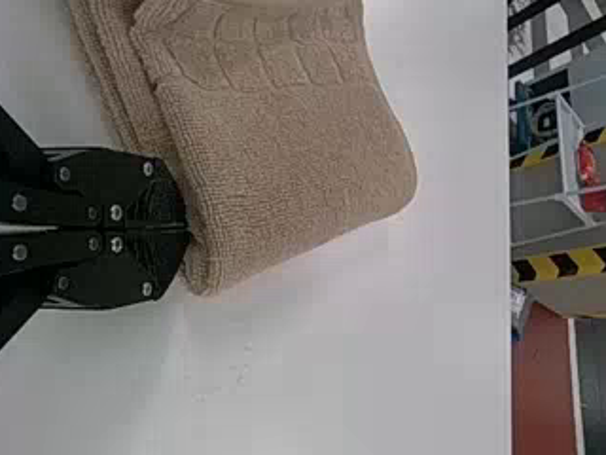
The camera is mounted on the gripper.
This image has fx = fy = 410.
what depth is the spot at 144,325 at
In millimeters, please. 202 millimeters
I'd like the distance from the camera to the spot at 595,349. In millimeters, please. 2731 millimeters
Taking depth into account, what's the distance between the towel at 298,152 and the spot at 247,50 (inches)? 2.6 inches
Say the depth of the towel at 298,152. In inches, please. 9.5 inches
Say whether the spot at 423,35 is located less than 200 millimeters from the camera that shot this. No
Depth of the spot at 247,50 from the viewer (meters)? 0.237 meters
